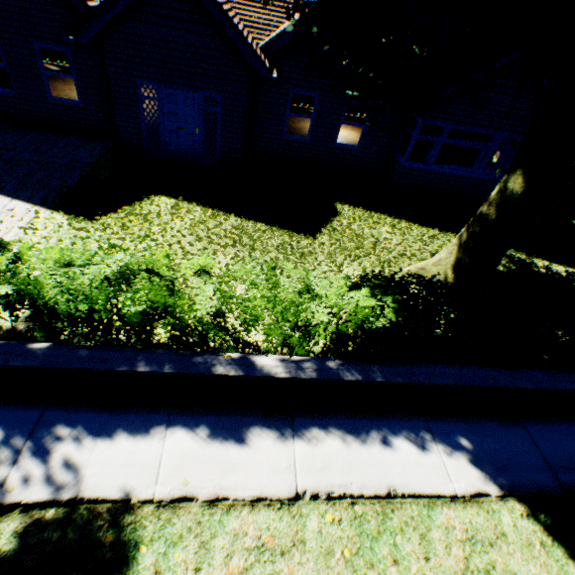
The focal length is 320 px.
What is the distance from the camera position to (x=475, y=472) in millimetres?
4759

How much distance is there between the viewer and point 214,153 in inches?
475

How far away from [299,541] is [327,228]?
7326 millimetres

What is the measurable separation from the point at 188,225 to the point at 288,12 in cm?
535

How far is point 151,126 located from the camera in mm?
12966

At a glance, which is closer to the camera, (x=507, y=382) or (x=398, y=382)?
(x=398, y=382)

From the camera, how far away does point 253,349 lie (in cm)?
479

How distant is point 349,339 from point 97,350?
3481mm

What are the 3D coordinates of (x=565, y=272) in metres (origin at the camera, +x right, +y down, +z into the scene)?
(8.57, -0.49, 10.06)

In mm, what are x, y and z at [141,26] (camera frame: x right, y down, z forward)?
(-4030, -7184, 8517)

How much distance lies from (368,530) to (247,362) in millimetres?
2536

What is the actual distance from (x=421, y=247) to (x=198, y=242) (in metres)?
6.44

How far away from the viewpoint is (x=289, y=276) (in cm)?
743

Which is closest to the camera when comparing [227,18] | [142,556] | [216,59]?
[142,556]

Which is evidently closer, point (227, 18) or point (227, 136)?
point (227, 18)

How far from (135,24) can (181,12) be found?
1.33 meters

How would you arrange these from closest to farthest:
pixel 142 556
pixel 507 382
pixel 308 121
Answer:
pixel 142 556 < pixel 507 382 < pixel 308 121

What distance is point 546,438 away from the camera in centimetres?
542

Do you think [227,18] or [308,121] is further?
[308,121]

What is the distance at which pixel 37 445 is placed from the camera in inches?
154

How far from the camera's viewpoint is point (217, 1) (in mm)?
7881

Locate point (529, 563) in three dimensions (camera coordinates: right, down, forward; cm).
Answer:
(298, 340, 404)

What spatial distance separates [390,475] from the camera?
449 centimetres
